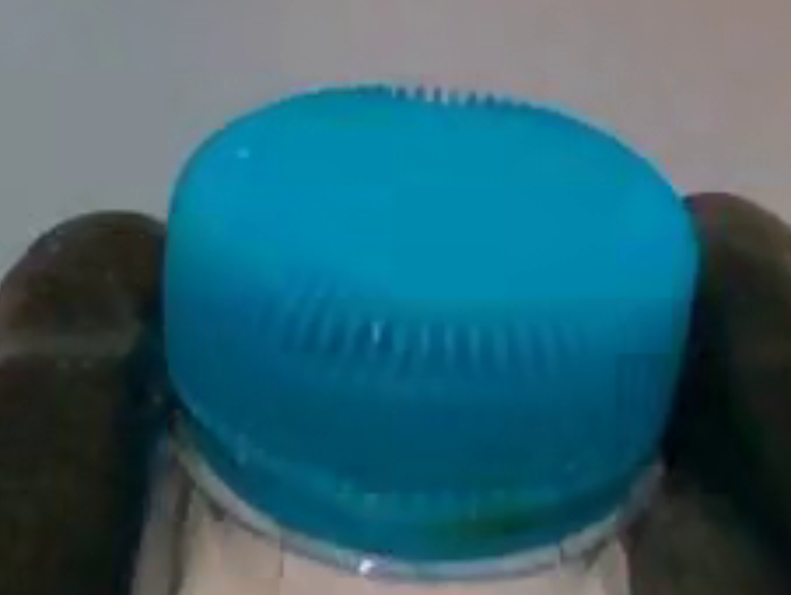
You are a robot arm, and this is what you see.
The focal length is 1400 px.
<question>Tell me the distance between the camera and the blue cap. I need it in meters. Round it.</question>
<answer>0.07 m.</answer>
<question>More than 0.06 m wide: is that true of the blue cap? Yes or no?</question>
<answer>No.</answer>
